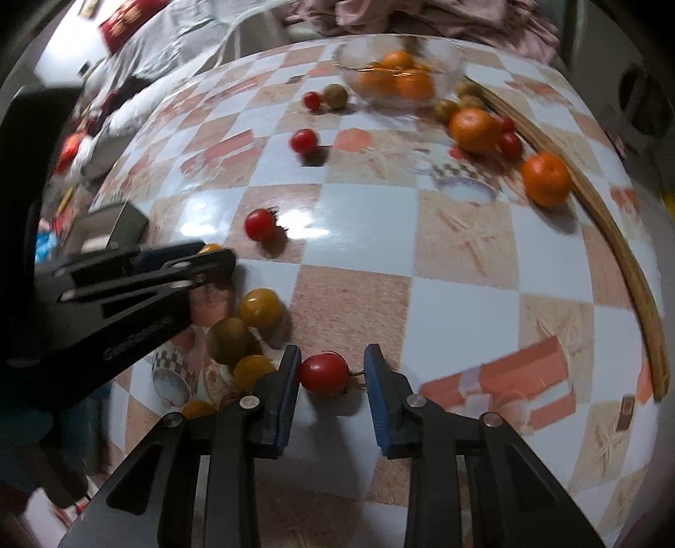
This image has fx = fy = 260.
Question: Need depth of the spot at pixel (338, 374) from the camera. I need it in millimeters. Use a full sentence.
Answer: The spot at pixel (338, 374) sits 112 mm from the camera.

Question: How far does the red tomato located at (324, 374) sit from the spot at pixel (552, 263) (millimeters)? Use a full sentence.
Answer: The Euclidean distance from the spot at pixel (552, 263) to the red tomato located at (324, 374) measures 152 mm.

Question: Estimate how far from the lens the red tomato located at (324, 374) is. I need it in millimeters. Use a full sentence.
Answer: From the look of it, the red tomato located at (324, 374) is 111 mm from the camera.

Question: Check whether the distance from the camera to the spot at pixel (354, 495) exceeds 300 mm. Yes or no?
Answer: no

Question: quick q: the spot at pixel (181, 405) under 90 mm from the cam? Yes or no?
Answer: no

